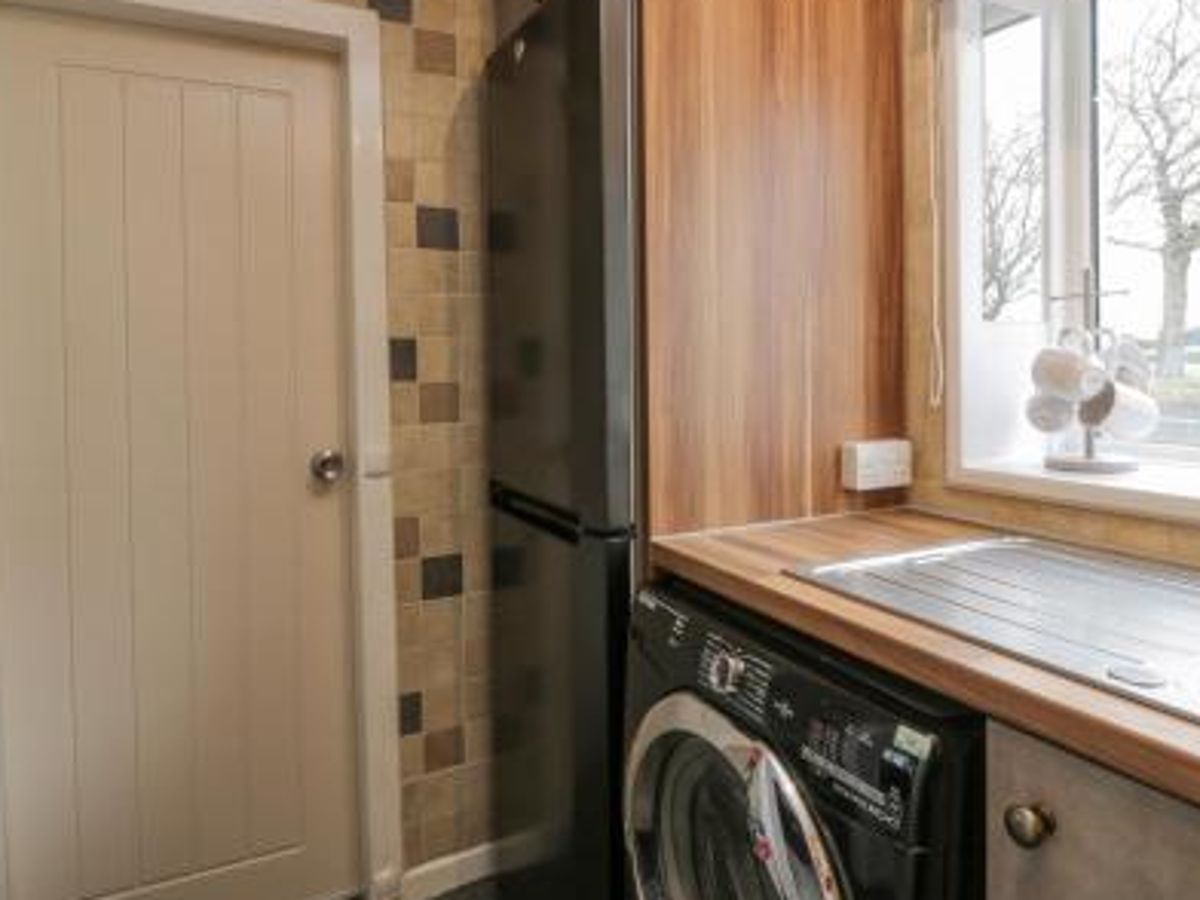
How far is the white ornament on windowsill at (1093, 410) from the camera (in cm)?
148.3
